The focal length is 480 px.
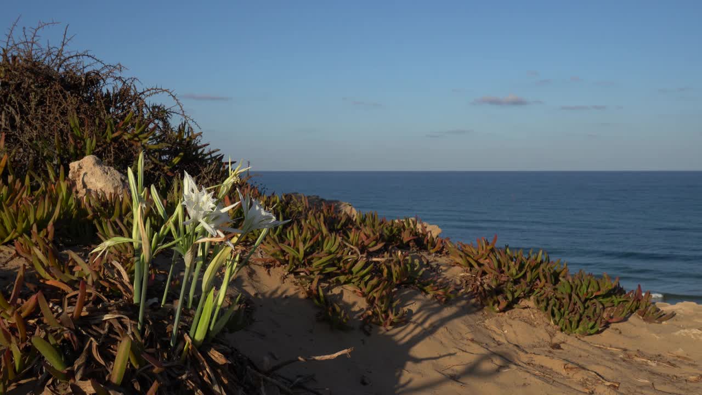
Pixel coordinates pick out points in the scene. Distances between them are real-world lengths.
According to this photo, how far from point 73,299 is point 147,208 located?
1.54m

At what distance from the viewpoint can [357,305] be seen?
4922 mm

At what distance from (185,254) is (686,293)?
88.2 feet

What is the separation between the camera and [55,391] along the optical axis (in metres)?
2.35

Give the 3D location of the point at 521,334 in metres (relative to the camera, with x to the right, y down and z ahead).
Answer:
(2.01, 1.62, 5.62)

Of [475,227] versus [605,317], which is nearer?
[605,317]

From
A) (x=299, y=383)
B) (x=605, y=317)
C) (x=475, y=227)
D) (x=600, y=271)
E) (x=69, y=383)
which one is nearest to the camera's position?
(x=69, y=383)

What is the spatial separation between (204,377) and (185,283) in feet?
1.92

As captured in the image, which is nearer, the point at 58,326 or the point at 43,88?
the point at 58,326

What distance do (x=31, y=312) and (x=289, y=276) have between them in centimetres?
266

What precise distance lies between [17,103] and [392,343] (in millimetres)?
5762

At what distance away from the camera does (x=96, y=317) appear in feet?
8.61

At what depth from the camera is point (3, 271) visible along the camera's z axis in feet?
11.5

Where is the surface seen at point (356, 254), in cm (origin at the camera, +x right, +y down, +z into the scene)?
(6, 65, 539)

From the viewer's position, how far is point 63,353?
2.48 m

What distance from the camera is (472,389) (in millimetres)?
4066

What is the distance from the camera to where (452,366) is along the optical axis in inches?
175

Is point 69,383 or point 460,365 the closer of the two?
point 69,383

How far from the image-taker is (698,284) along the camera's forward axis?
2488 centimetres

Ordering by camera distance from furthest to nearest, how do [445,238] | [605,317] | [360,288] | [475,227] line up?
[475,227] → [445,238] → [605,317] → [360,288]

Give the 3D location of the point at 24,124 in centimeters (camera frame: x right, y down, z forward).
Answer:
(-424, -95, 622)

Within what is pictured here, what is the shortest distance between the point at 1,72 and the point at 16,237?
3.82 meters

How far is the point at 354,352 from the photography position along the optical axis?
14.6 ft
